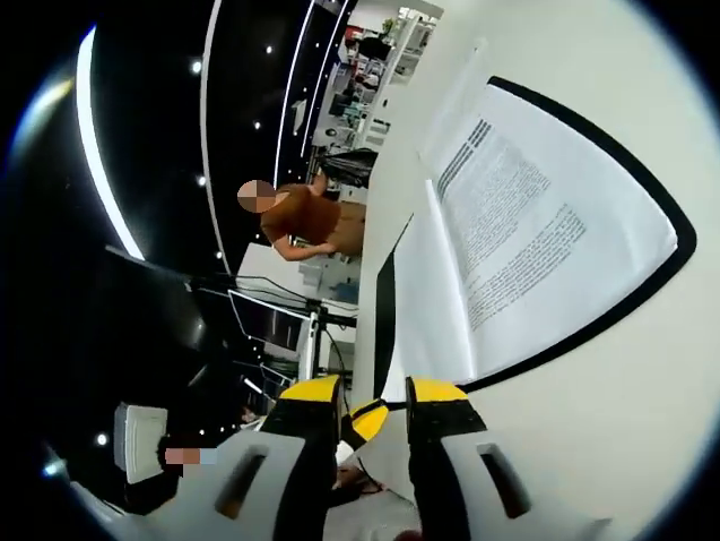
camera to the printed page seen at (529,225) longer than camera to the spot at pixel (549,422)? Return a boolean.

True

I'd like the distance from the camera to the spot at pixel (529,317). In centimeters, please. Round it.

13 cm or so.

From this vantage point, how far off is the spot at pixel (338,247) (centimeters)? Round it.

I'd say 148 cm.

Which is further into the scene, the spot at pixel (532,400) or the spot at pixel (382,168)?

I'd go with the spot at pixel (382,168).

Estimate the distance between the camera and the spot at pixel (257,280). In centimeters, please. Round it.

Approximately 445 cm.

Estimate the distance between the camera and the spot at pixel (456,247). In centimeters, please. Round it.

I'd say 25 cm.

